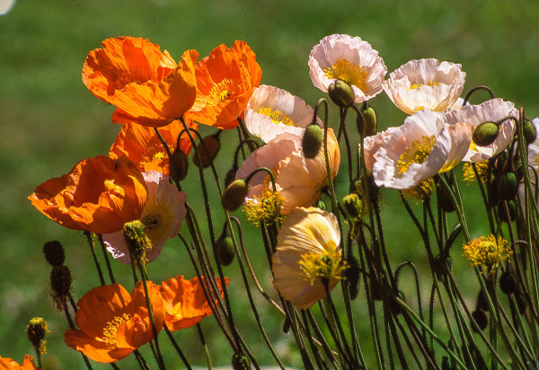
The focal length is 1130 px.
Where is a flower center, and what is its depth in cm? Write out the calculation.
Location: (322, 264)
Edge pixels: (299, 272), (341, 258)
Apparent size = √((341 - 299)² + (272 - 258)²) = 44 px
Real size ≈ 2.5 cm
Distance from the camera = focal length · real size / apparent size = 1130 · 2.5 / 44 = 64.2 cm
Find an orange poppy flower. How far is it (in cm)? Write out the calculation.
Location: (93, 195)
Edge pixels: (32, 204), (145, 188)
Apparent size = √((145 - 32)² + (204 - 188)²) = 114 px
Real size ≈ 7.0 cm
Distance from the camera = focal length · real size / apparent size = 1130 · 7.0 / 114 = 69.4 cm
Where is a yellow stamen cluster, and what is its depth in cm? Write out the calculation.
Location: (487, 251)
Edge pixels: (463, 252), (512, 251)
Apparent size = √((512 - 463)² + (252 - 251)²) = 49 px
Real size ≈ 2.8 cm
Distance from the camera = focal length · real size / apparent size = 1130 · 2.8 / 49 = 64.6 cm
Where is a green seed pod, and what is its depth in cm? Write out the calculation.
Location: (312, 141)
Edge pixels: (309, 157), (315, 124)
Apparent size = √((315 - 309)² + (157 - 124)²) = 34 px
Real size ≈ 2.0 cm
Distance from the camera = focal length · real size / apparent size = 1130 · 2.0 / 34 = 66.5 cm
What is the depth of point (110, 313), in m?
0.730
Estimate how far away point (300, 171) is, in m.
0.684
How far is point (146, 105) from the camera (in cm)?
68.6
